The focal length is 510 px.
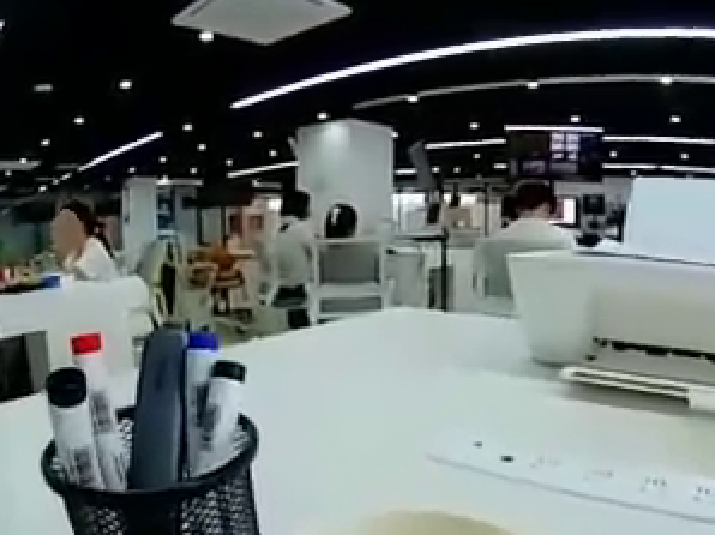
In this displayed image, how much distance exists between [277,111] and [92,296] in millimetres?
3937

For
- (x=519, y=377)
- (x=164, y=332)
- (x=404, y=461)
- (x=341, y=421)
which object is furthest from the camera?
(x=519, y=377)

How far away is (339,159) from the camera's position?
16.557 ft

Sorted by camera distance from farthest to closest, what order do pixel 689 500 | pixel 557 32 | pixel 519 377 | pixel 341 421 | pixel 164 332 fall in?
pixel 557 32 → pixel 519 377 → pixel 341 421 → pixel 689 500 → pixel 164 332

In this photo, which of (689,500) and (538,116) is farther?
(538,116)

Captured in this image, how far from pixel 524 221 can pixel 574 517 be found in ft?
7.16

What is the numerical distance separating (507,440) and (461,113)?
17.191ft

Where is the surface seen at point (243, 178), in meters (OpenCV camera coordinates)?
(-1.275, -1.010, 5.494)

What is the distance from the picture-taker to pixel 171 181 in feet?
18.17

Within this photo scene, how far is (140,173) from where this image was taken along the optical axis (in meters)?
5.62

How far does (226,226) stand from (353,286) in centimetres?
267.1

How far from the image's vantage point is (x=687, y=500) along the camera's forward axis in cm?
26.0

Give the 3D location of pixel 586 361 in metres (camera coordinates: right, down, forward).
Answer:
(0.295, 0.116, 0.594)

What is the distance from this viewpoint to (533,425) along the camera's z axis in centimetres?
42.6

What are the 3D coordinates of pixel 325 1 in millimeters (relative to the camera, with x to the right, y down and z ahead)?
(-251, -1796, 3044)

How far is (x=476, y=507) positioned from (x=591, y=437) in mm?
158

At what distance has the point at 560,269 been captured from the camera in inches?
22.39

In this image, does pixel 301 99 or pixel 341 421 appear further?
pixel 301 99

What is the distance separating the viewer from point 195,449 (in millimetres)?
192

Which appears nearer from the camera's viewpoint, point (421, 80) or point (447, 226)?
point (447, 226)

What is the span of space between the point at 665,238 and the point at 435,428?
566 millimetres

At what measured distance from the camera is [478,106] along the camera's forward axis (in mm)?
5148

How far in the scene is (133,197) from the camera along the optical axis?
17.488 feet
